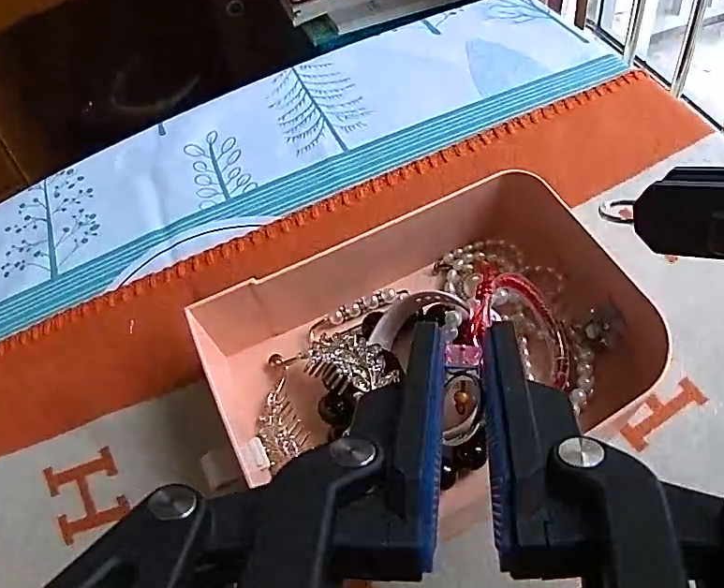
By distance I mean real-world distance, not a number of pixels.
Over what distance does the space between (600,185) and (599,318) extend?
0.100 meters

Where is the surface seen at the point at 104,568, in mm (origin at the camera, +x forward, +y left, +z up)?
(65, 35, -37)

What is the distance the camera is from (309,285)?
0.267m

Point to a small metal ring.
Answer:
(613,211)

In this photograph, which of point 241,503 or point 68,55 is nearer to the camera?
point 241,503

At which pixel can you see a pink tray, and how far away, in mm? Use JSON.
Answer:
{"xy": [598, 262], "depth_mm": 241}

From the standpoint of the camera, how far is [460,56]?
0.393m

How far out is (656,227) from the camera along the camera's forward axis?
0.127 metres

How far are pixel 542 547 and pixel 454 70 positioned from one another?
0.372 metres

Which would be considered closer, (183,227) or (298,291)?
(298,291)

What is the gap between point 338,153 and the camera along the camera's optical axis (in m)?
0.355

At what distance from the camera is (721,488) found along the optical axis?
21.2cm

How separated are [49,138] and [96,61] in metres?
0.203

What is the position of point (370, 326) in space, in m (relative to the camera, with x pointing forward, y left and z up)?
(0.267, -0.004, -0.015)

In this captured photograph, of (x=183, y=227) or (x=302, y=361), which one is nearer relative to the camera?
(x=302, y=361)

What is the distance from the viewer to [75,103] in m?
1.136

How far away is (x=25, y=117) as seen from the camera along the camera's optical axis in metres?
1.028

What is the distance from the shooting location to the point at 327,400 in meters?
0.252

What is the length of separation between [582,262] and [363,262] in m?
0.102
